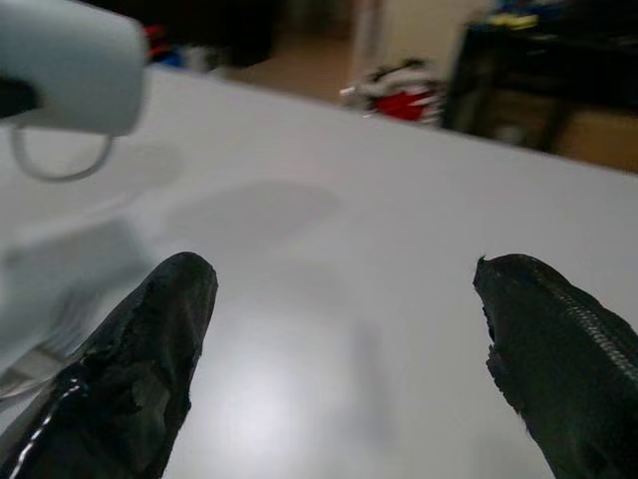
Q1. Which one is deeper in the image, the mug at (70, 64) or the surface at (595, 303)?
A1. The mug at (70, 64)

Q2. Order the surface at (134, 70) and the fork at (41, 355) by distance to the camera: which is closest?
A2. The fork at (41, 355)

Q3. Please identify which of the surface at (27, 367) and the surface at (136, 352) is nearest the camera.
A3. The surface at (136, 352)

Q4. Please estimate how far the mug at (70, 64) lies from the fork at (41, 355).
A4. 5.9 inches

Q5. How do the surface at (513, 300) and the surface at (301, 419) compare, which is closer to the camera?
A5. The surface at (513, 300)

